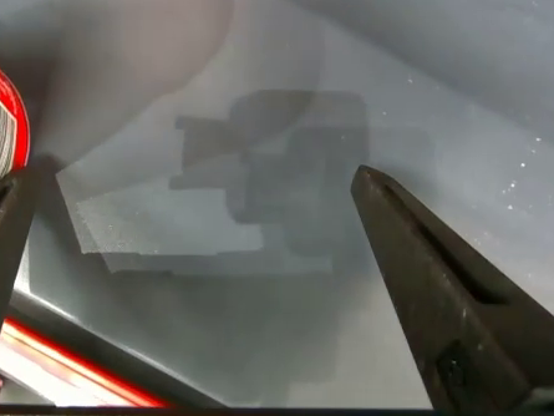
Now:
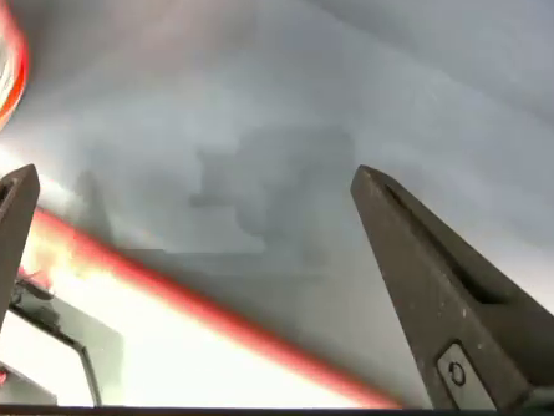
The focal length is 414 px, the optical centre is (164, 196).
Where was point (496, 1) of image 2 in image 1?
out of view
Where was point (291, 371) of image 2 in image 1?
out of view
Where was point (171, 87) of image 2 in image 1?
[196, 166]
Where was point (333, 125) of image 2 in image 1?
hidden
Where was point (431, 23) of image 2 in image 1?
[522, 76]
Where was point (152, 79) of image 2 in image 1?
[172, 154]
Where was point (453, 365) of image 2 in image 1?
on the gripper
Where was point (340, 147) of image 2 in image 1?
hidden
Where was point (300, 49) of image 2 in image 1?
[359, 112]
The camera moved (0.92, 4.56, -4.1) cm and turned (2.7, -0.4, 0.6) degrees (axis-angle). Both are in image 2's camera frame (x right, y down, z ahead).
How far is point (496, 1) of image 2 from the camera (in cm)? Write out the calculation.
In image 1: out of view, so can't triangulate
Depth by eye ≈ 21.3 cm
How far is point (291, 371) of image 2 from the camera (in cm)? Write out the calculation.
In image 1: out of view, so can't triangulate
Depth by eye ≈ 17.1 cm
